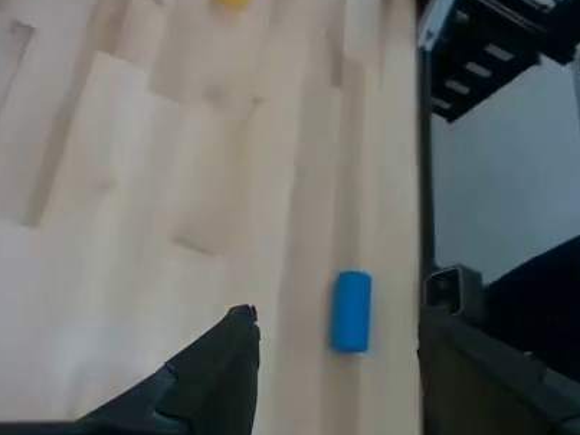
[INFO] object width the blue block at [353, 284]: 0.029 metres
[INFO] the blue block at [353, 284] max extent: 0.065 metres
